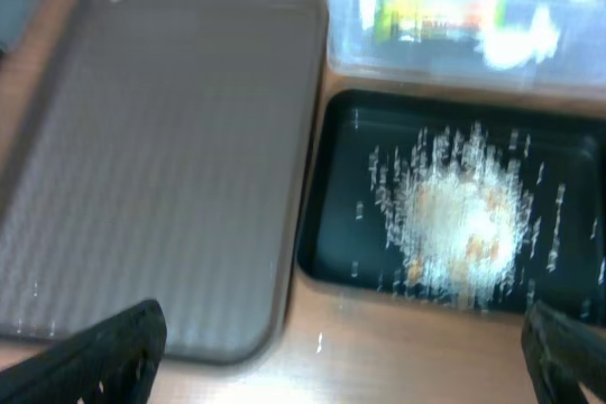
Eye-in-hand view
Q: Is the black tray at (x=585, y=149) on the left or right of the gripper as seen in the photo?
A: right
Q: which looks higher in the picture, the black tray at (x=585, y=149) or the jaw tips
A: the black tray at (x=585, y=149)
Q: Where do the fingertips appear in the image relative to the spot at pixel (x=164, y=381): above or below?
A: above
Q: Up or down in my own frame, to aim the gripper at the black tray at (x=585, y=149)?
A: down
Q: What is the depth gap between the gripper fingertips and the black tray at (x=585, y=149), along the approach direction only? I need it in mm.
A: 265
